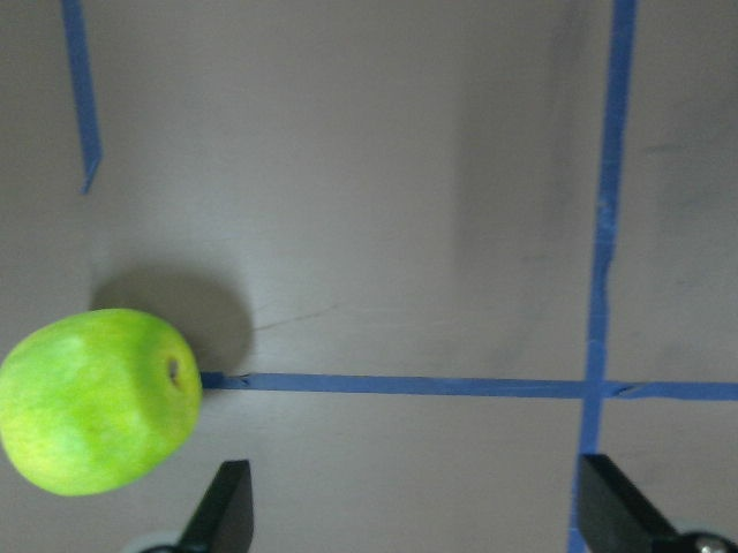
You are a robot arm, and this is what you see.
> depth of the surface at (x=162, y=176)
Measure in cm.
24.7 cm
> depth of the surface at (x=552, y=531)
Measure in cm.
27.8 cm
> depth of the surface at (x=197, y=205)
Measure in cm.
24.9 cm
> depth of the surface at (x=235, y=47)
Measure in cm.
23.1 cm
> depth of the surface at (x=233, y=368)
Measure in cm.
26.8 cm
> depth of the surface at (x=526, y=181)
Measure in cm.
23.7 cm
